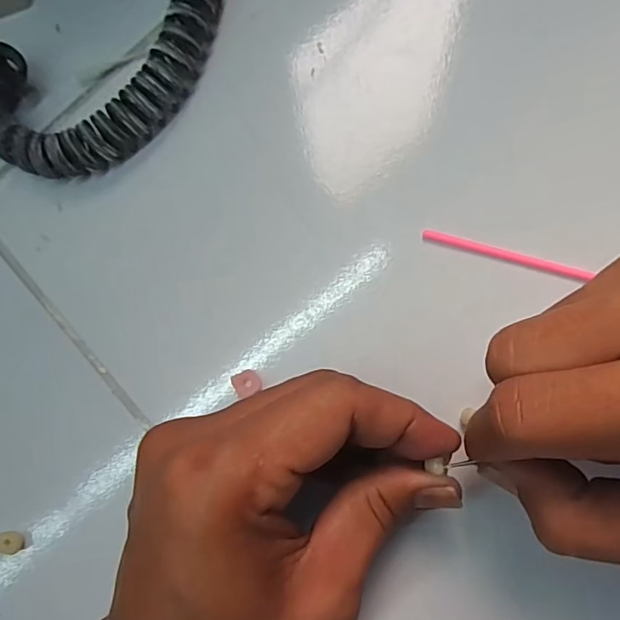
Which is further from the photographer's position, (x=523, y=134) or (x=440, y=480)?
(x=523, y=134)

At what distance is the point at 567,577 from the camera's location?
0.190 metres

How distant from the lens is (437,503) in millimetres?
166

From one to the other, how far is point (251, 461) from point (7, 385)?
11.28 inches

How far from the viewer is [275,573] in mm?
137

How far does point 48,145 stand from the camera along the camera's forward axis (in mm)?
217

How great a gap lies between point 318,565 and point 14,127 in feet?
0.651

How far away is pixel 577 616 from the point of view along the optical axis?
188 mm

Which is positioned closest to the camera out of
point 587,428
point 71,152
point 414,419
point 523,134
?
point 587,428

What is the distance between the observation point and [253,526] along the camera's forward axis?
130 mm

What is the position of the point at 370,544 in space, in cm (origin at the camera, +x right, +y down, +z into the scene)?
(2.0, 7.8, 15.6)

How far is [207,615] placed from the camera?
0.414 ft

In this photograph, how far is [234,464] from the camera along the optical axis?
13.1cm

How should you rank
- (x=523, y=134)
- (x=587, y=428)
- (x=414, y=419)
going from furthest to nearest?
1. (x=523, y=134)
2. (x=414, y=419)
3. (x=587, y=428)

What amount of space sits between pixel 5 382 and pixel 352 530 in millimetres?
288

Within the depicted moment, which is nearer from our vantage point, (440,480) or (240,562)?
(240,562)

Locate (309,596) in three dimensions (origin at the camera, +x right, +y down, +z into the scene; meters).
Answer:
(0.000, 0.087, 0.139)

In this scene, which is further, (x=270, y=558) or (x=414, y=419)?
(x=414, y=419)

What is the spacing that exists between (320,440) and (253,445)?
0.019m

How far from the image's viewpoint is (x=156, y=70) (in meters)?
0.218

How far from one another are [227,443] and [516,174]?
1.176ft

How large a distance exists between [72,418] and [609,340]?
41.0 centimetres

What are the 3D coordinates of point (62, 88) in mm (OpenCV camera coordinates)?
(-101, -86, 241)
